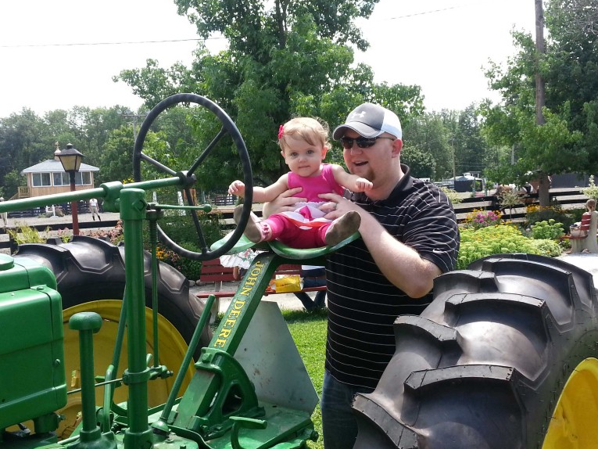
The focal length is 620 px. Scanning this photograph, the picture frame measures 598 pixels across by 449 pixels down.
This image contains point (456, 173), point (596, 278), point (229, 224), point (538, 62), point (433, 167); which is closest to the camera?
point (596, 278)

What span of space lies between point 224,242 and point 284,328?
1.59 feet

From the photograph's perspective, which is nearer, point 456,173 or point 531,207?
point 531,207

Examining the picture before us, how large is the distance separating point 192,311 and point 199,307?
0.09m

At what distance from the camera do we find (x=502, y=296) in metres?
1.75

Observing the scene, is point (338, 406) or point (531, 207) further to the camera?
point (531, 207)

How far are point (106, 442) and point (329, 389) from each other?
1102 mm

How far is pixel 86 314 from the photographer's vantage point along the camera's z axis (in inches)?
70.3

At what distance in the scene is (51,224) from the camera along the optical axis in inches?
722

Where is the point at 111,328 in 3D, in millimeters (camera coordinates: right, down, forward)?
(-880, 487, 2972)

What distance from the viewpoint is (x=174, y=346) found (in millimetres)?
3071

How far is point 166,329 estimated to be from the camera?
3019 mm

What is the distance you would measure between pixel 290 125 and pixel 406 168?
22.0 inches

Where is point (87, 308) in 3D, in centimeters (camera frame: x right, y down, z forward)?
(-93, 37, 281)

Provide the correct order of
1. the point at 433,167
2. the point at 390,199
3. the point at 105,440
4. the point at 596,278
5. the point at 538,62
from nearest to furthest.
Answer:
the point at 105,440 → the point at 390,199 → the point at 596,278 → the point at 538,62 → the point at 433,167

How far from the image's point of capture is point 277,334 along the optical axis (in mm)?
2480

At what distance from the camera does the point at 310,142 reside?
284 centimetres

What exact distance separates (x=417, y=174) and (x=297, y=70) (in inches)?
1736

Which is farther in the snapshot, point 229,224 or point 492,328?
point 229,224

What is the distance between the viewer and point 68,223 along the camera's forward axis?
1868cm

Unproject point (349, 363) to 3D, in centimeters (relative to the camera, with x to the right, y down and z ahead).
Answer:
(21, 58, 260)

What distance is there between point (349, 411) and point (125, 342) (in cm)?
112

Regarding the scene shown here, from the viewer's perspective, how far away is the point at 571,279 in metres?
1.88
